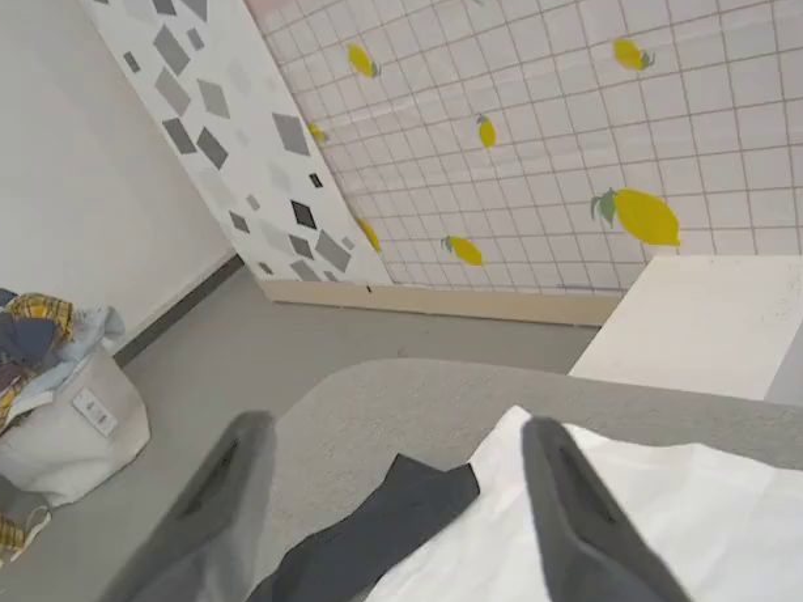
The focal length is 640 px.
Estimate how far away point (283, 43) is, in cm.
109.1
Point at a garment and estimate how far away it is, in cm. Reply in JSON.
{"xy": [339, 560], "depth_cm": 39.3}
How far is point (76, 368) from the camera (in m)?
1.38
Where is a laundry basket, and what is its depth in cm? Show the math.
Location: (71, 442)
Edge pixels: (19, 489), (134, 386)
Apparent span = sqrt((134 - 19)**2 + (489 - 386)**2) = 154 px
Real span ~ 33.5 cm
Distance = focal length * real span / apparent span = 640 * 33.5 / 154 = 139.2 cm
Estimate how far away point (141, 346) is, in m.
2.02
